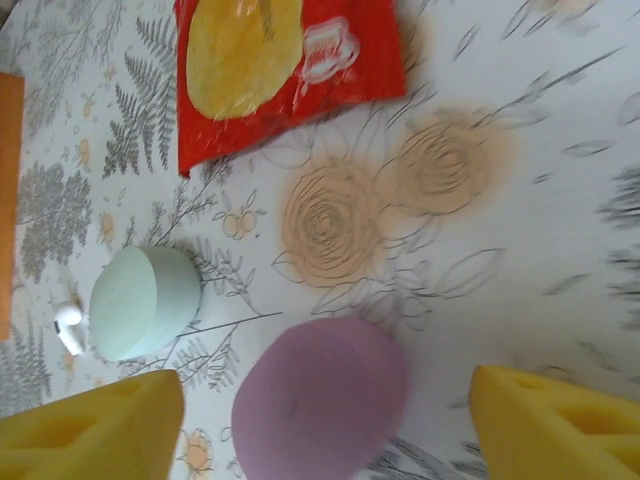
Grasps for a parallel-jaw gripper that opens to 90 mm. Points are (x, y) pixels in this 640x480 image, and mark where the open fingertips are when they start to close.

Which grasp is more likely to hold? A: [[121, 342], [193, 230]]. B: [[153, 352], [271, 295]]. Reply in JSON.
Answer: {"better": "A", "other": "finger_hits_object"}

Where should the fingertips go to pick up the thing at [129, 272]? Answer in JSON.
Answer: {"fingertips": [[140, 242], [179, 364]]}

